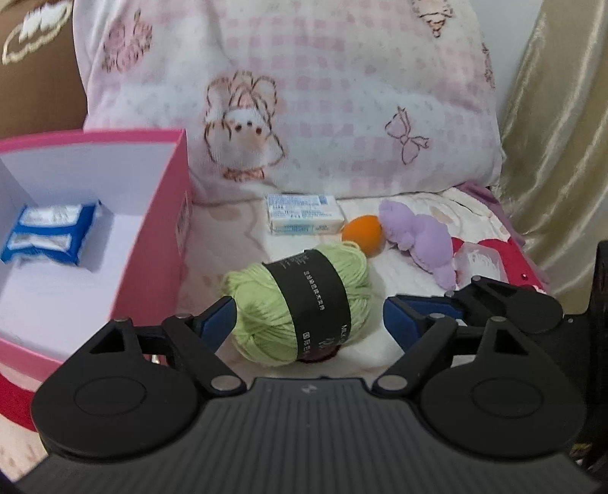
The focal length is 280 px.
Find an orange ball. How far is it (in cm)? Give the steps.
Pixel: (364, 230)
Endpoints: (349, 222), (381, 242)
Span in the image = sqrt((381 - 349)**2 + (242 - 222)**2) = 38 px
Real span ~ 4.0 cm
Depth = focal length * real span / span in the image = 280 * 4.0 / 38 = 29.5 cm
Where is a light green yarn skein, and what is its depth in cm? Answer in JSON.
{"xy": [262, 333], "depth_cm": 16.9}
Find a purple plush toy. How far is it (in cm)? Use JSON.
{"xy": [423, 235], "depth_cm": 28.8}
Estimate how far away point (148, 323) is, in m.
0.15
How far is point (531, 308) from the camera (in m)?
0.14
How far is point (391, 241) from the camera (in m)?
0.32
